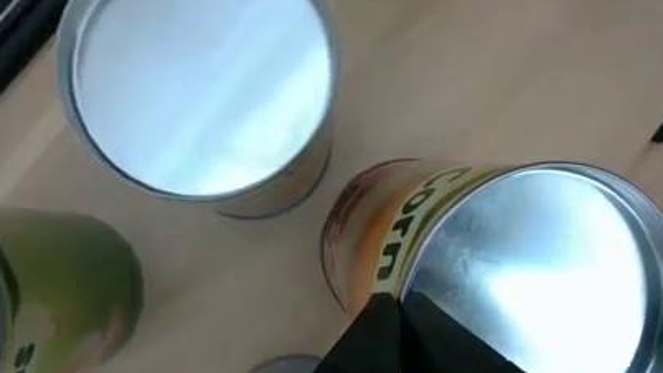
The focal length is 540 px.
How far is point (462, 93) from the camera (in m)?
0.230
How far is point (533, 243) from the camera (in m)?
0.127
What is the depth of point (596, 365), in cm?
13.1
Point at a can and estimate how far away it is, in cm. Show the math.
Location: (198, 48)
Edges: (57, 51), (336, 84)
Apparent size = √((336 − 57)² + (84 − 51)²) = 281 px
Actual size ≈ 6.7 cm
Distance from the camera = focal length × actual size / apparent size = 540 × 6.7 / 281 = 12.9 cm
